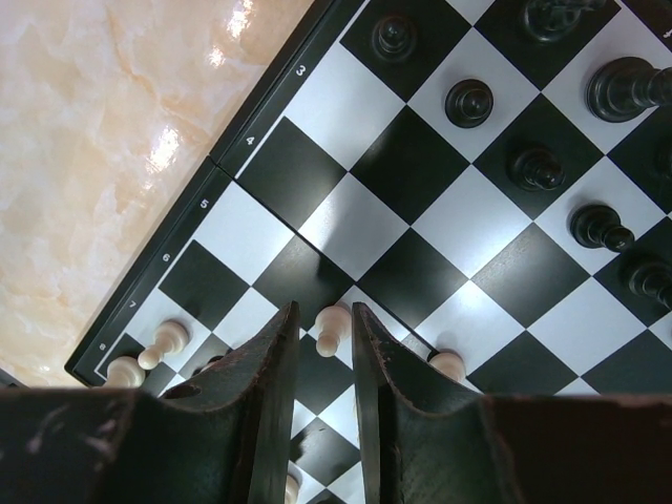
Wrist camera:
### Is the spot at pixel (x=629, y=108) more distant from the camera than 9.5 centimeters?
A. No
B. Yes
B.

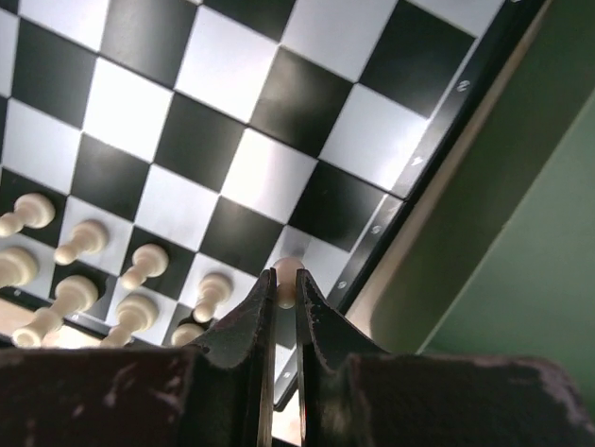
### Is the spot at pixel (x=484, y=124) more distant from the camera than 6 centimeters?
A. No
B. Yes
B.

